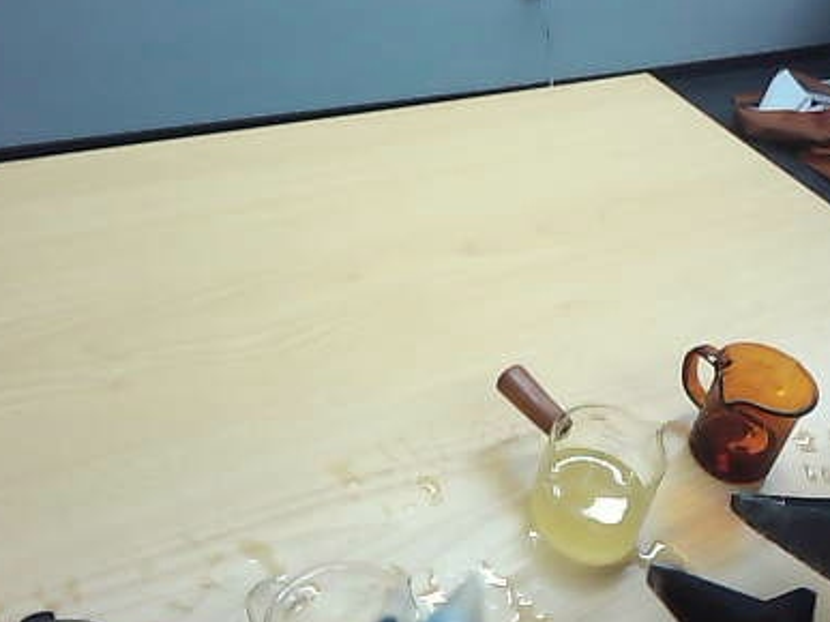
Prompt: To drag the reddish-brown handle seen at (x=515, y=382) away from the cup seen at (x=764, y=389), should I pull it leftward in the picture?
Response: yes

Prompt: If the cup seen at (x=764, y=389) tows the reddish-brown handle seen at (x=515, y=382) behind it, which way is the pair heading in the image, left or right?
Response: right

